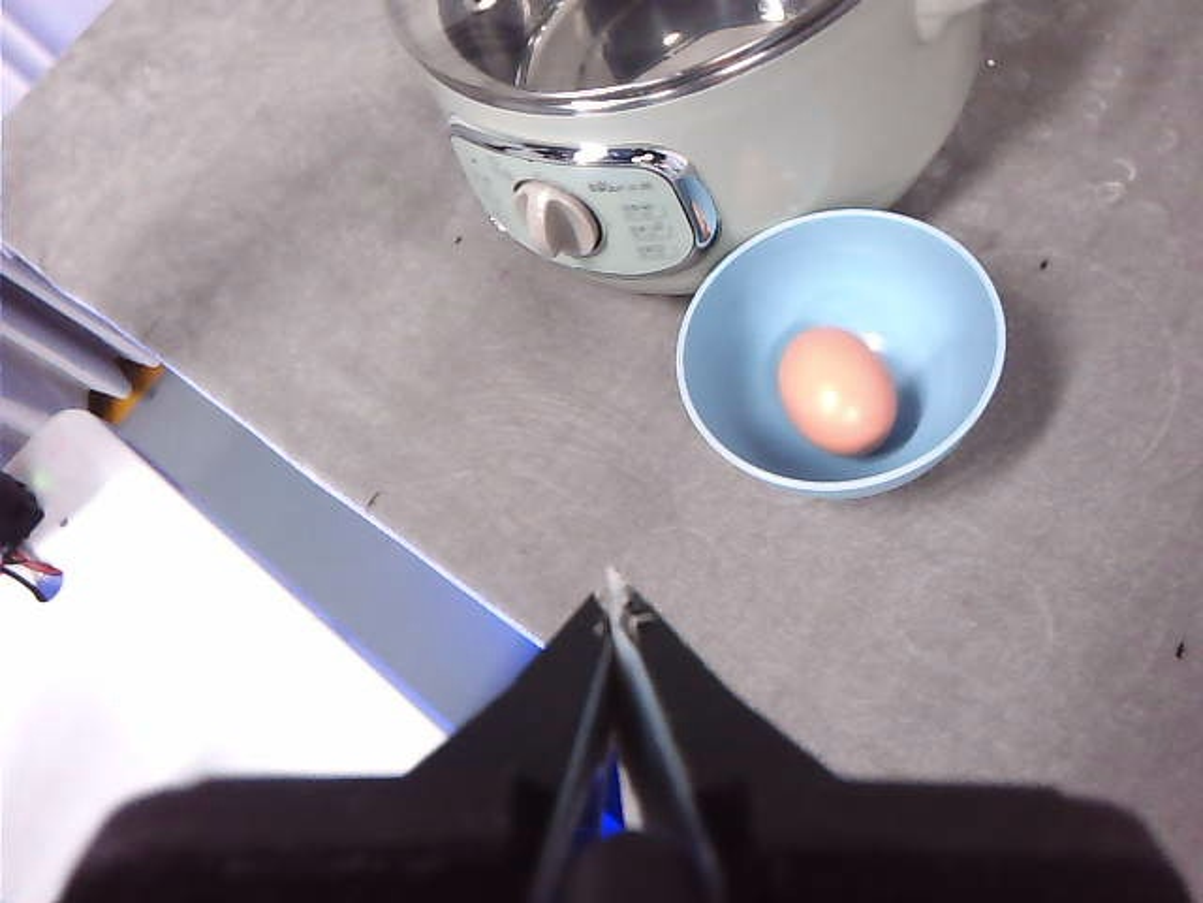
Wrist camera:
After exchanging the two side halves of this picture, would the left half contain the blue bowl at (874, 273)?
yes

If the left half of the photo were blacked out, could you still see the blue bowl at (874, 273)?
yes

